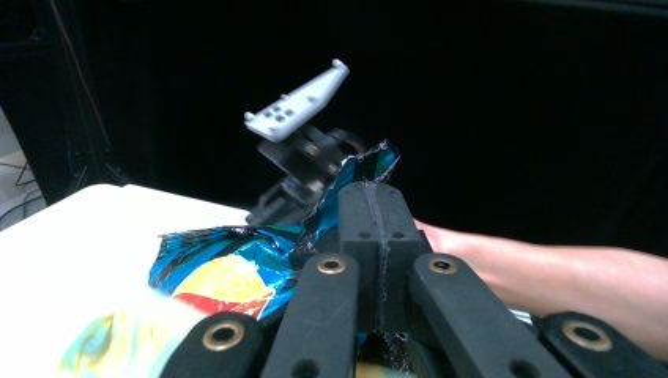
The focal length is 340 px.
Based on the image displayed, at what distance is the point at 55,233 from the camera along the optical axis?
41.5 cm

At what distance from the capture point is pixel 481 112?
1.094 m

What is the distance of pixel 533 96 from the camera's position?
1041mm

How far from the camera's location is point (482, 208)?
125.4cm

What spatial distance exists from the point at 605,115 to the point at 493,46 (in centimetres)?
40.4

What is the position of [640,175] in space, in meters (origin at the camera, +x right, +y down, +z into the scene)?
(0.976, -0.044, 1.082)

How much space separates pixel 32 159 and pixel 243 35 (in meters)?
0.809

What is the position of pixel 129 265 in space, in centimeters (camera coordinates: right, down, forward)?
(-23.1, 8.6, 38.4)

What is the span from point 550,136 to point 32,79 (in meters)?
1.626

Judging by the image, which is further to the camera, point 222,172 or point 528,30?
point 222,172

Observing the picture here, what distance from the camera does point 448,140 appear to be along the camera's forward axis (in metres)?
1.161

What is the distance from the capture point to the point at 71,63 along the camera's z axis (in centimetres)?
110.5

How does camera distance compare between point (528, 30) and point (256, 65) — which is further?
point (256, 65)

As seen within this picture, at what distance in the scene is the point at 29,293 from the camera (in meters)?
0.338

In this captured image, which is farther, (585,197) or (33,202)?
(33,202)

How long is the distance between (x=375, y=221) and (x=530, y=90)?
1151 mm

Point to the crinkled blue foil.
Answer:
[229, 263]

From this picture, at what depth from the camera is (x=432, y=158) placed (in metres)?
1.205
